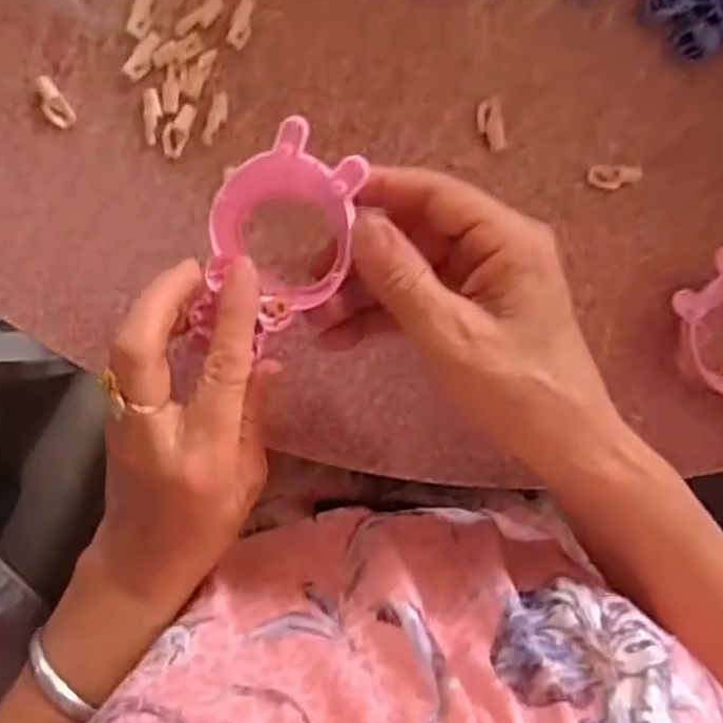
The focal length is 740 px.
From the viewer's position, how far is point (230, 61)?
1.169 feet

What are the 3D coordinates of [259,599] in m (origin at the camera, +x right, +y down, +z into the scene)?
(-0.047, 0.107, 0.322)

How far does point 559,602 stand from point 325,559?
0.10 meters

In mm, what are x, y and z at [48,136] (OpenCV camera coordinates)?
(-150, -107, 338)

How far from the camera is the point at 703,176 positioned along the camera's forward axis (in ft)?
1.34

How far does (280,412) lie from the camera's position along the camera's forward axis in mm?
360

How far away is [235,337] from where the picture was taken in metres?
0.28

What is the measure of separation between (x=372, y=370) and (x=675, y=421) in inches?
6.36

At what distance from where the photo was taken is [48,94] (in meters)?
0.33

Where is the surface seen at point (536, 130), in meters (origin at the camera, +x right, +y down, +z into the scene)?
(0.084, -0.114, 0.387)

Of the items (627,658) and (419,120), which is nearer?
(627,658)

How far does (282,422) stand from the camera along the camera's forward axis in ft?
1.18

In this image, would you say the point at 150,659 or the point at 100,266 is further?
the point at 100,266

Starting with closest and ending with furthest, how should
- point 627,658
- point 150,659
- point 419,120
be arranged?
point 627,658 → point 150,659 → point 419,120

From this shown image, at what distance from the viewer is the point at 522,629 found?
26.6cm

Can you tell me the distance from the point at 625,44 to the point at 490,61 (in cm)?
6.9

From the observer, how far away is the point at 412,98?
37.5 cm

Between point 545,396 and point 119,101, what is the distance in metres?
0.24

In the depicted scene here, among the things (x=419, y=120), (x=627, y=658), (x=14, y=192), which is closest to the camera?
(x=627, y=658)

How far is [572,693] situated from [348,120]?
267 mm

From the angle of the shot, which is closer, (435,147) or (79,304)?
(79,304)

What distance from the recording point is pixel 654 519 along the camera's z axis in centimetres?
29.0

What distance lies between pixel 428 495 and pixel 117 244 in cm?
21.0
